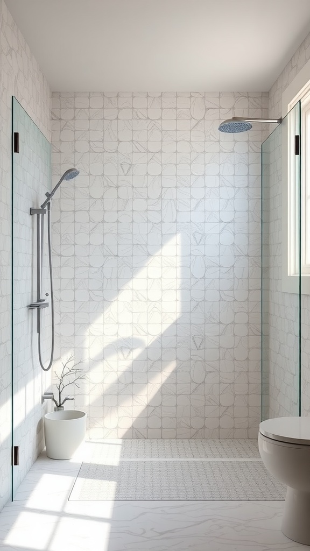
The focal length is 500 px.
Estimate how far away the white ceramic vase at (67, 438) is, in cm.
318.0
